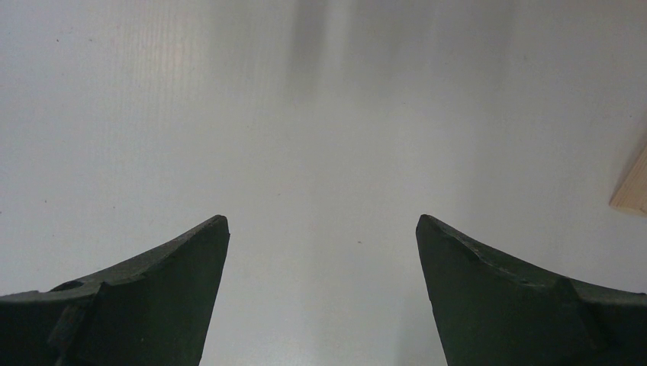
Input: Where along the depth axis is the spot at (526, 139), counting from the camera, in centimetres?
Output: Estimated at 21.9 centimetres.
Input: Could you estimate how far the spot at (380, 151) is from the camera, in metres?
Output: That's 0.226 metres.
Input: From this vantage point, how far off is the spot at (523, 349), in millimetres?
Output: 71 millimetres or so.
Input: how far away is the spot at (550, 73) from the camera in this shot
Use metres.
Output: It's roughly 0.216 metres from the lens.
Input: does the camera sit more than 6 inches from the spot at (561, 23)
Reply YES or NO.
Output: YES
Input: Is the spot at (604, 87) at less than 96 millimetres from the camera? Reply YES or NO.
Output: NO
